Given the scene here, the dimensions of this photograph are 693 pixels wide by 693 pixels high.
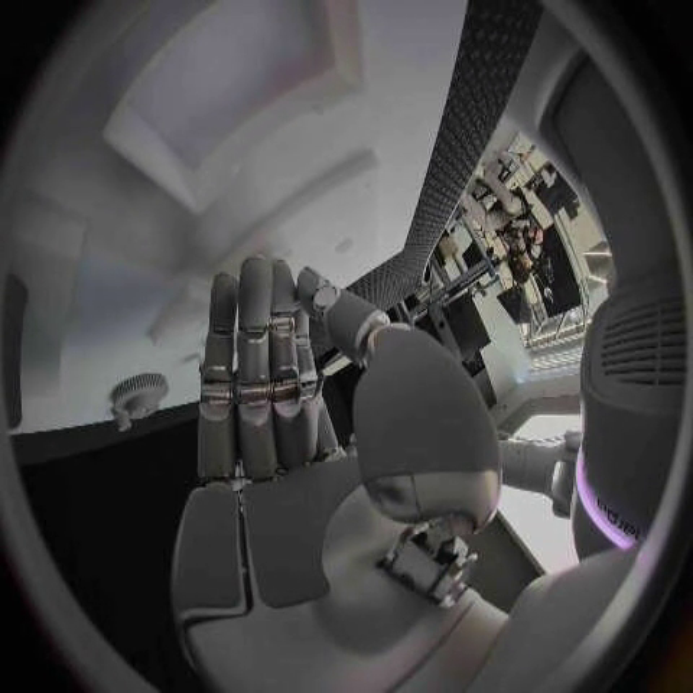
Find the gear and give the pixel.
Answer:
(137,393)

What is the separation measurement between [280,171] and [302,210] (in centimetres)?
2.8

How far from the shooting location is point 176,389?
0.190 metres

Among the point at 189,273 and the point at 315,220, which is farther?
the point at 315,220

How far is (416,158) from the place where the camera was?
0.106m

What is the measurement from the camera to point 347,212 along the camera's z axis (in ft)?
0.400

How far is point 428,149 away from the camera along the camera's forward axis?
0.102 meters

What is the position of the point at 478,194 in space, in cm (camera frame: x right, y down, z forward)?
(175.7, -154.9, 181.3)

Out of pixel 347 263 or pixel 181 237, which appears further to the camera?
pixel 347 263

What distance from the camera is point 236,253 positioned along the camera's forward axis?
0.098m

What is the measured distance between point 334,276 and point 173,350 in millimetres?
166

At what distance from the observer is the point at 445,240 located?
1.160 metres

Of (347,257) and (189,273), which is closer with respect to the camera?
(189,273)

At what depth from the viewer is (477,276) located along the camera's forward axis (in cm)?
102.2

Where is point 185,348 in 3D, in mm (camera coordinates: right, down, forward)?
(-140, 3, 140)

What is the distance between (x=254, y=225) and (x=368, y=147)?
2.80 inches

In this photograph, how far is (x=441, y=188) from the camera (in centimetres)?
16.1

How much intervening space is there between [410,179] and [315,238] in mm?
85
